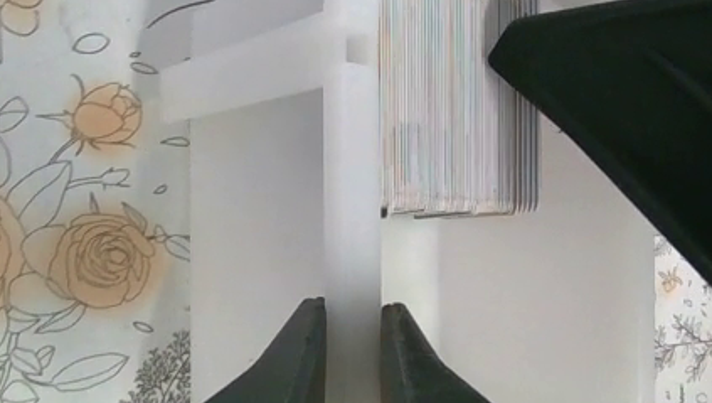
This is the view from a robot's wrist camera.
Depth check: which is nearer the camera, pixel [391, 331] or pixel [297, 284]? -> Pixel [391, 331].
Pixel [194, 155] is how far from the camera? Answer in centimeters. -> Approx. 20.5 cm.
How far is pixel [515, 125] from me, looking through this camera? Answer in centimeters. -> Approx. 17.4 cm.
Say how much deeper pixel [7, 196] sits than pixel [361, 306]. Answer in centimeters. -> Approx. 5.0 cm.
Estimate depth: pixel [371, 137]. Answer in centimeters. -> Approx. 14.1 cm.
